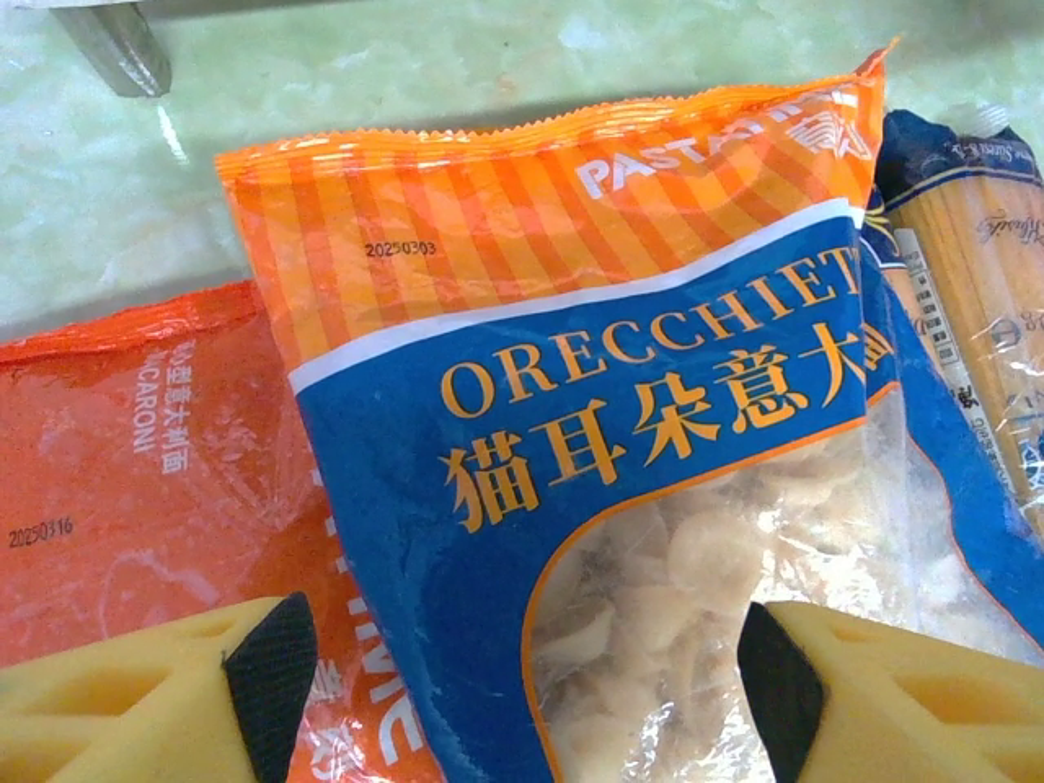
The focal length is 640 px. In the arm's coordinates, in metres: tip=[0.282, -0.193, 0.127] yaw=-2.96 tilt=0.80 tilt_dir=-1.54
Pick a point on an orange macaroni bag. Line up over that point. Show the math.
Orange macaroni bag: at (165, 498)
Spot straight below the gripper: (509, 588)
Gap right in the picture ≈ -0.077 m
Gap up in the picture ≈ 0.018 m
Picture right, in the arm's axes = (cos(yaw), sin(yaw)) = (cos(-2.96), sin(-2.96)) = (-0.984, -0.181)
Picture up, in the arm's axes = (-sin(yaw), cos(yaw)) = (0.181, -0.984)
Move = gap right · picture right + gap up · picture up = -0.077 · (-0.984, -0.181) + 0.018 · (0.181, -0.984) = (0.079, -0.004) m
Target = tip + move = (0.282, -0.193) + (0.079, -0.004) = (0.361, -0.197) m
Distance to move = √(0.079² + (-0.004)²) = 0.079 m
Lined up before the move (within 0.02 m)? 0.079 ≥ 0.02, so no
